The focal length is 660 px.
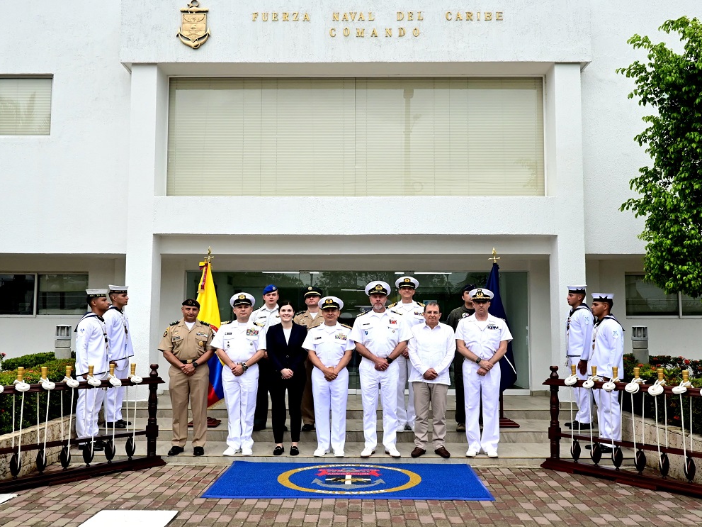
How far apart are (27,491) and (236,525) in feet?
7.93

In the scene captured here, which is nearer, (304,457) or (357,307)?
(304,457)

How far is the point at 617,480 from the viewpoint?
6.69 metres

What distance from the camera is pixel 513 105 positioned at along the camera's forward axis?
36.7 ft

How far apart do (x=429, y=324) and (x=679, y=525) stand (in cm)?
331

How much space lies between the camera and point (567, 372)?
9815mm

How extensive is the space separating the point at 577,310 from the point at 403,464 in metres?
3.40

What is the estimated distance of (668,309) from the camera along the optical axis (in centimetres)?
1203

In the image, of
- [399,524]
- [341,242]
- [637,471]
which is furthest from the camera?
[341,242]

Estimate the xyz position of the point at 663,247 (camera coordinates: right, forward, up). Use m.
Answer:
(4.20, 8.75, 0.21)

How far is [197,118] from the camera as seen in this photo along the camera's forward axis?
1136 cm

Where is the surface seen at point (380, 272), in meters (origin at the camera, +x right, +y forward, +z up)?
(0.53, 11.94, -0.17)

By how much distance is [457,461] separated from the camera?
24.4 ft

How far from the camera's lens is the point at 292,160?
11.2 meters

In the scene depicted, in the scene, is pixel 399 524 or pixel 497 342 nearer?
pixel 399 524

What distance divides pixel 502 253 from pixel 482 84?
293cm

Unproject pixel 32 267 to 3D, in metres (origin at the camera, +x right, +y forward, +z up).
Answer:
(-6.05, 12.59, -0.07)

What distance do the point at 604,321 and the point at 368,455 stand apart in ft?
11.1

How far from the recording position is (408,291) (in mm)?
8565

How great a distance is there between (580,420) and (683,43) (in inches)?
285

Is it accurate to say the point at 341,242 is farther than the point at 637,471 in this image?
Yes

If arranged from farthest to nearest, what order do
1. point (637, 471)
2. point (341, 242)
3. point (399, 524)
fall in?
point (341, 242) > point (637, 471) > point (399, 524)

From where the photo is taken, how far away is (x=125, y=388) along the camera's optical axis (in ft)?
31.7
